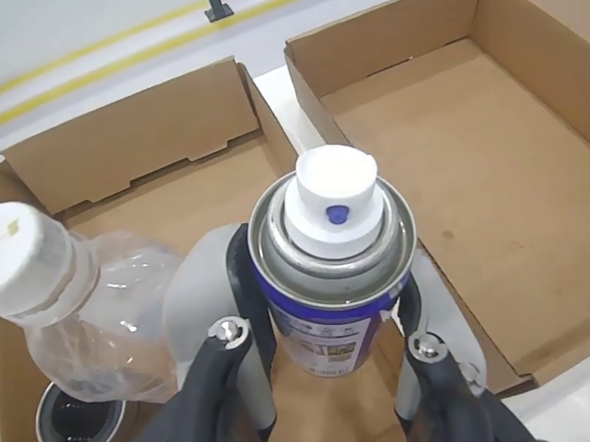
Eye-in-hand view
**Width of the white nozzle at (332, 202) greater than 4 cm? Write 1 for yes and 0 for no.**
0

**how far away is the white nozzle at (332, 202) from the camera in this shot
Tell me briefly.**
Depth: 8.3 cm.

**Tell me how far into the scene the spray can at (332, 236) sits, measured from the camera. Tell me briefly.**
Estimated at 8.8 cm.

